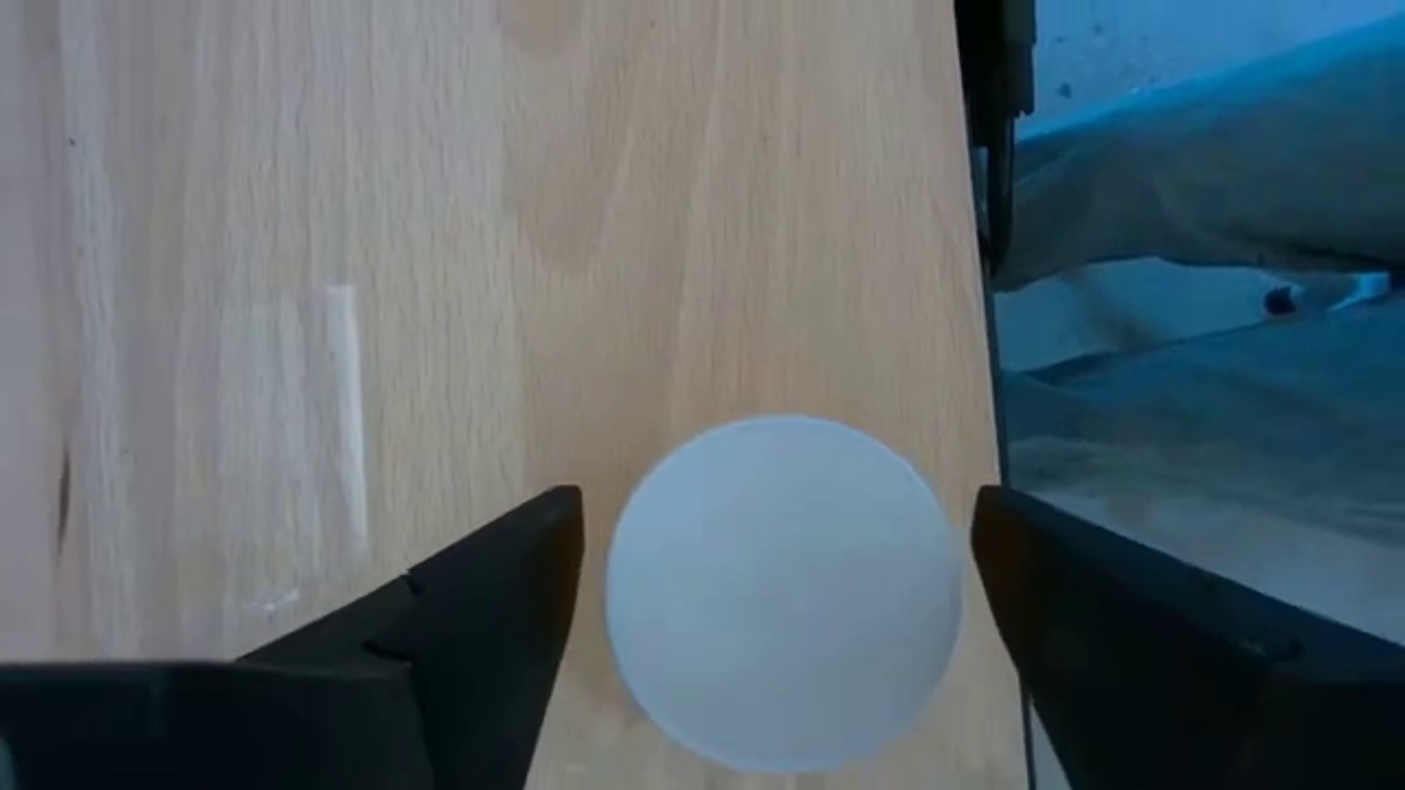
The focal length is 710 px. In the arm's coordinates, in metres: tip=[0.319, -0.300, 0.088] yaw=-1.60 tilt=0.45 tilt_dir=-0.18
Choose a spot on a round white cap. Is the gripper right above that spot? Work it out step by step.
Round white cap: pixel (782, 595)
Where the gripper would land: (774, 526)
Gap right in the picture ≈ -0.003 m
Gap up in the picture ≈ -0.007 m
Picture right, in the arm's axes = (cos(yaw), sin(yaw)) = (cos(-1.60), sin(-1.60)) = (-0.029, -1.000)
Picture up, in the arm's axes = (-sin(yaw), cos(yaw)) = (1.000, -0.029)
Move = gap right * picture right + gap up * picture up = -0.003 * (-0.029, -1.000) + (-0.007) * (1.000, -0.029) = (-0.007, 0.003) m
Goal = tip + move = (0.319, -0.300) + (-0.007, 0.003) = (0.312, -0.297) m
Length of the move = sqrt((-0.007)^2 + 0.003^2) = 0.008 m
Lined up (within 0.02 m)? 0.008 < 0.02, so yes
